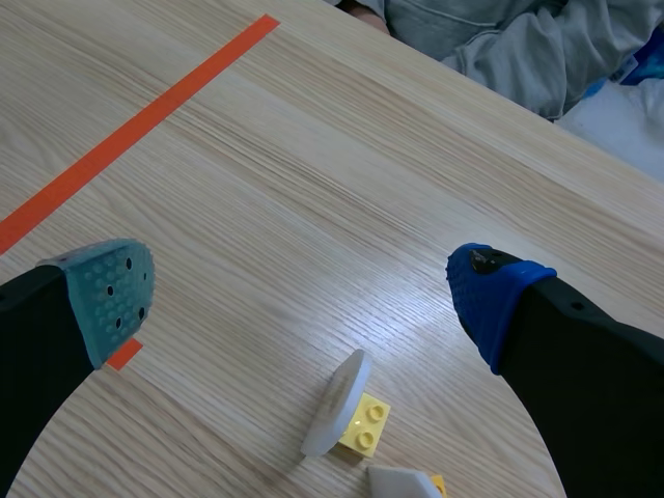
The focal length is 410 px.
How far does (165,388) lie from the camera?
24.9 cm

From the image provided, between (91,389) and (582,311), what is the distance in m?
0.27

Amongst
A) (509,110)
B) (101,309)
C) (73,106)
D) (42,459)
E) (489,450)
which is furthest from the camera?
(509,110)

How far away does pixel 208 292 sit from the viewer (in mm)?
280

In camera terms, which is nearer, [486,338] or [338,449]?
[486,338]

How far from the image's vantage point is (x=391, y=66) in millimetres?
411

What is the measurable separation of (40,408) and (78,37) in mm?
397

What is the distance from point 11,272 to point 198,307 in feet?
0.41

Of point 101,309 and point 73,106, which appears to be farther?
point 73,106

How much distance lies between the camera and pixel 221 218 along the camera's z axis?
30.6 centimetres

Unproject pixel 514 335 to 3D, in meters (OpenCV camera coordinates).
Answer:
(0.040, 0.020, 0.093)

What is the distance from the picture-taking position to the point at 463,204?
0.35 meters

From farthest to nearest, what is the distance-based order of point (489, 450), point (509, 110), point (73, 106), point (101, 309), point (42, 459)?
point (509, 110), point (73, 106), point (489, 450), point (42, 459), point (101, 309)

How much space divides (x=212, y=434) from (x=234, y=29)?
1.194 ft

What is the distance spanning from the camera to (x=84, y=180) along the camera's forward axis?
0.30 meters

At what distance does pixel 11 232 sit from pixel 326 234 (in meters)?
0.22

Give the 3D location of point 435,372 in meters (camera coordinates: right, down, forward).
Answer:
(0.067, 0.087, 0.281)

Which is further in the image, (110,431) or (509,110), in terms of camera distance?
(509,110)

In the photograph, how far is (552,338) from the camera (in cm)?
8.0

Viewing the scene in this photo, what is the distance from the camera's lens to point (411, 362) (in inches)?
11.09

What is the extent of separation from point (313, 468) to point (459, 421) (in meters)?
0.10

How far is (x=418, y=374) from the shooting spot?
27.9cm

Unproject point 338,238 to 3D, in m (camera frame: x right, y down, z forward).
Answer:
(0.000, -0.007, 0.315)
